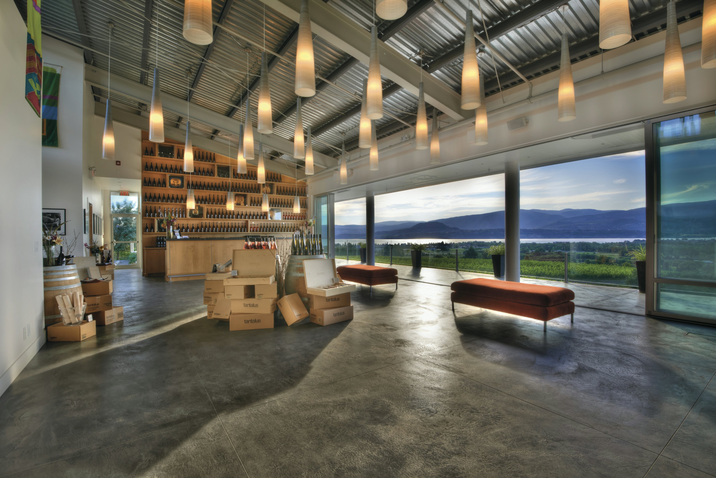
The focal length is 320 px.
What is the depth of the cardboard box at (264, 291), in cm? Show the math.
Opposite edges: (254, 289), (277, 289)
Actual span ≈ 30.3 cm
Apparent span = 277 - 254 = 23 px
Depth = focal length · actual span / apparent span = 320 · 30.3 / 23 = 421.6 cm
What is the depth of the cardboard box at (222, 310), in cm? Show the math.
Opposite edges: (221, 298), (221, 318)
Actual span ≈ 29.1 cm
Apparent span = 318 - 298 = 20 px
Depth = focal length · actual span / apparent span = 320 · 29.1 / 20 = 465.6 cm
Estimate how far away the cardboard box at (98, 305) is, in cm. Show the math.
Opposite edges: (84, 301), (112, 298)
Actual span ≈ 38.4 cm
Apparent span = √((112 - 84)² + (301 - 298)²) = 28 px
Depth = focal length · actual span / apparent span = 320 · 38.4 / 28 = 438.9 cm
